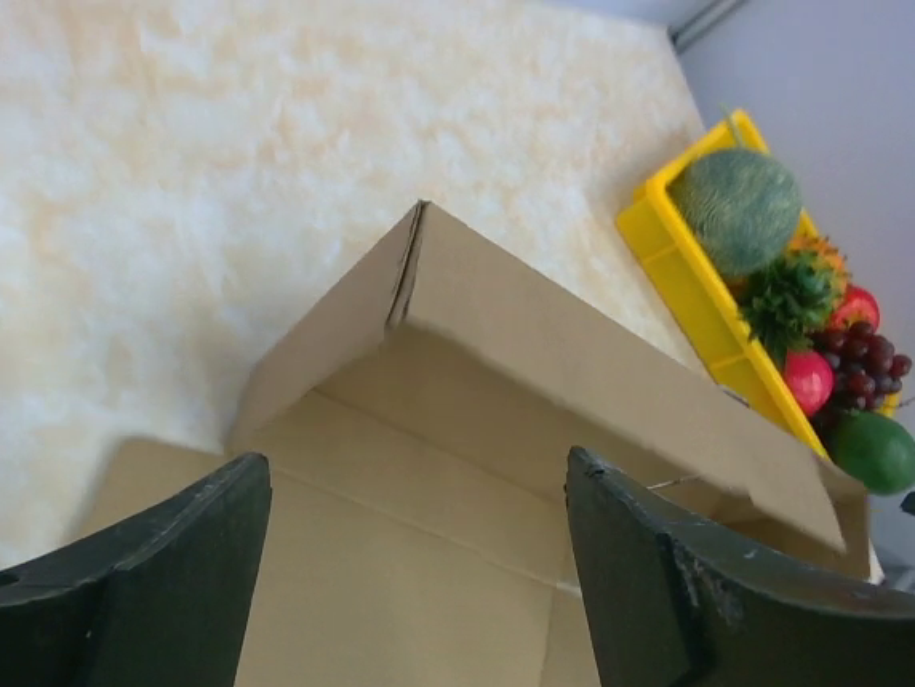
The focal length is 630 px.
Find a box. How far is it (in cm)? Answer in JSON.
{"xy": [419, 412], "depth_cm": 38.0}
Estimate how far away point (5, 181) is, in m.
0.329
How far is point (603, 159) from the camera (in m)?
0.626
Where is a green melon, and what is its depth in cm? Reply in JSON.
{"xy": [735, 196], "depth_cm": 54.2}
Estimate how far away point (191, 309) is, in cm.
36.4
